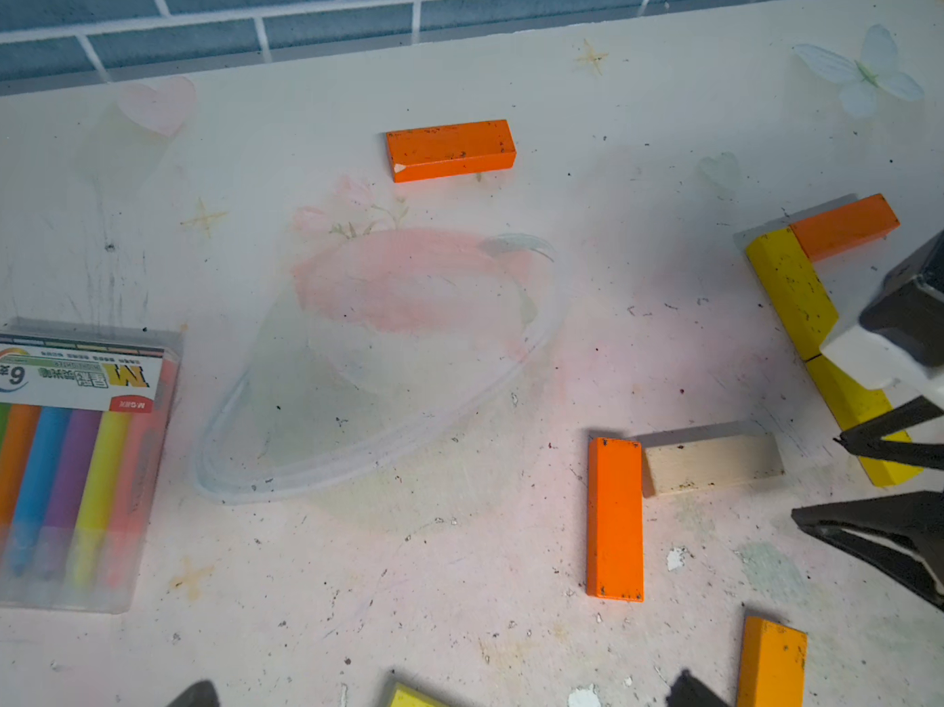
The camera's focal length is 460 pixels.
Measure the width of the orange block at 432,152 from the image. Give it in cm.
3.4 cm
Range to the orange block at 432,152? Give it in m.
0.320 m
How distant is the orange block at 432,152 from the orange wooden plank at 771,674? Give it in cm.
37.1 cm
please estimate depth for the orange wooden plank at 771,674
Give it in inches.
10.1 in
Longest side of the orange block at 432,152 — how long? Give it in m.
0.088 m
